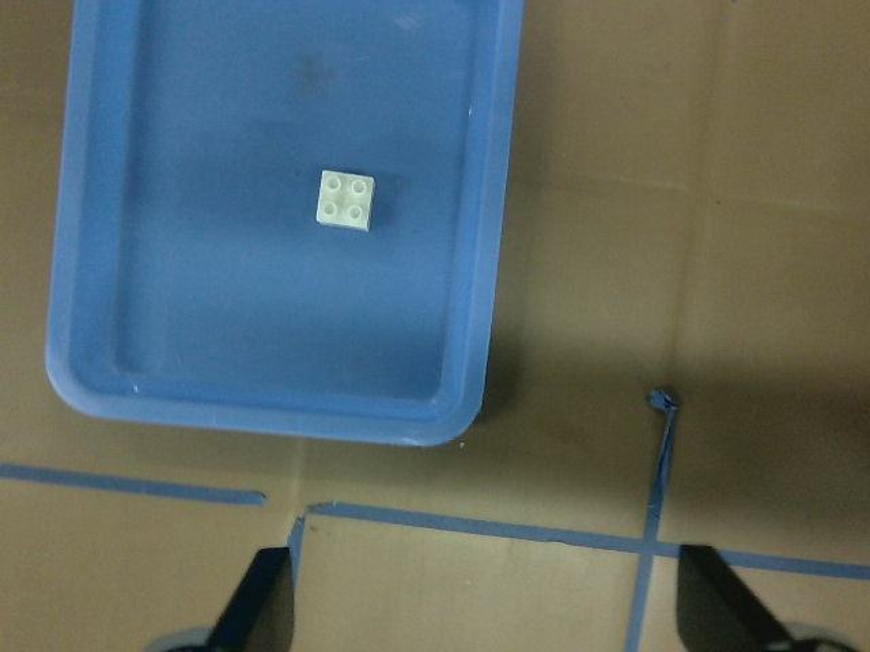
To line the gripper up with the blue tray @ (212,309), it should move 6 in to the left and 2 in up.
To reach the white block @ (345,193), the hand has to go left.
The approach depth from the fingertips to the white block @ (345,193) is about 10 in.
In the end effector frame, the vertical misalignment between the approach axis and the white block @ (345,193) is 5 in up.
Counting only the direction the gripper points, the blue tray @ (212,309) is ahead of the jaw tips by 10 in.
